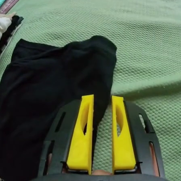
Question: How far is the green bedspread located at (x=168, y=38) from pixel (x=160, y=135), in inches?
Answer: 10.0

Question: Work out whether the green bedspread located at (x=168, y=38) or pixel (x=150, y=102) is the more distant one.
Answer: green bedspread located at (x=168, y=38)

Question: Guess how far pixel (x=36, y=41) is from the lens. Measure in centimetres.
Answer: 28.5

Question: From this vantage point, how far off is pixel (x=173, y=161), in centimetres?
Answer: 15.1

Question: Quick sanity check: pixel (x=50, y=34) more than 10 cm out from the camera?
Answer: yes

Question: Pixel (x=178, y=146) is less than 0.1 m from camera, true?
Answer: no

